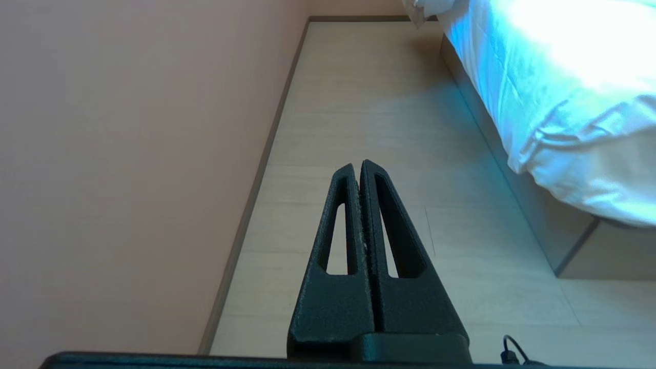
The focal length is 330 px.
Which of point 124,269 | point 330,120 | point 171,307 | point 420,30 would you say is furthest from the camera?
point 420,30

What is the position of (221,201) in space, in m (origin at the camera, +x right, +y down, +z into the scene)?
(-0.278, 0.030, 0.855)

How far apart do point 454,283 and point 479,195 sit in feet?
1.203

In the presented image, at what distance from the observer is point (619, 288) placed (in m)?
0.862

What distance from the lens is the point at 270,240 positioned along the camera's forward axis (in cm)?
100.6

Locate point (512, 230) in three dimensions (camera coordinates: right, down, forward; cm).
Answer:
(55.2, 12.5, 100.3)

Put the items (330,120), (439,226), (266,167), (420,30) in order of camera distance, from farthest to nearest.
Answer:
(420,30)
(330,120)
(266,167)
(439,226)

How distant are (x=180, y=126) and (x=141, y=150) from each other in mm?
134

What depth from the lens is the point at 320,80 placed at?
176.5cm

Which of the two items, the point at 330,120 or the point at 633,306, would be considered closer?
the point at 633,306

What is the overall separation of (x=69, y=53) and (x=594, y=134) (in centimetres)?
76.7

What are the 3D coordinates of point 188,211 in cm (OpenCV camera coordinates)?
(-29.1, 4.6, 68.7)

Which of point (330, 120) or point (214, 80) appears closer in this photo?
point (214, 80)

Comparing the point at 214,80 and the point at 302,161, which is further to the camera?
the point at 302,161

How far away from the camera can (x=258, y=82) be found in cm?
115.9

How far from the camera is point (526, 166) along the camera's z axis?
71.2 cm

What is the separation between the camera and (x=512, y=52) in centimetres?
77.5

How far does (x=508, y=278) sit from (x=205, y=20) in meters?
0.990

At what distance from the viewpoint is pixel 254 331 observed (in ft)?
2.677

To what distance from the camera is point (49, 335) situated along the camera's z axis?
0.364 m

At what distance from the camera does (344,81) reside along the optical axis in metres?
1.763

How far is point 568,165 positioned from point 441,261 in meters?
0.426

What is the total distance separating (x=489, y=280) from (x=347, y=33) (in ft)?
6.390
